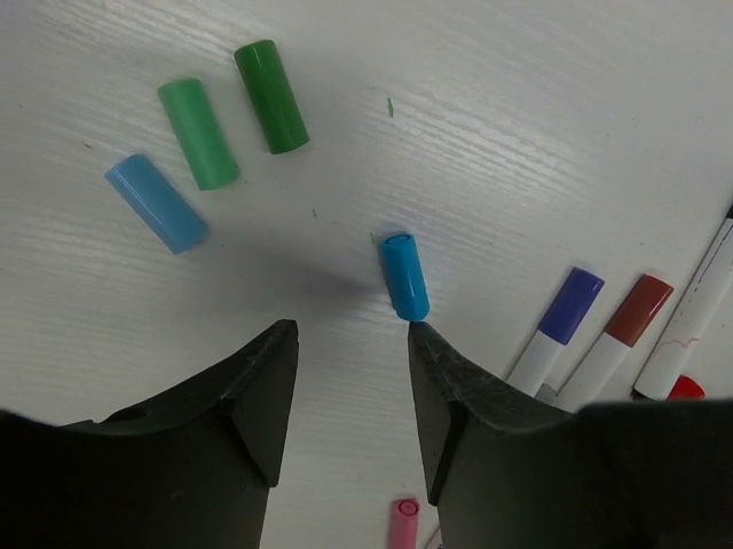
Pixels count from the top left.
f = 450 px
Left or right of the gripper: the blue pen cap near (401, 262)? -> For alignment with the blue pen cap near (401, 262), the direction of travel is right.
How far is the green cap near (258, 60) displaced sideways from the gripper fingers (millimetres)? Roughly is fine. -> With respect to the gripper tips, the lateral displacement of the green cap near (258, 60) is 25 millimetres to the left.
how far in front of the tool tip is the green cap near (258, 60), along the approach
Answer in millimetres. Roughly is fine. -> The green cap near (258, 60) lies ahead of the gripper tips, along the gripper axis, by 43 millimetres.
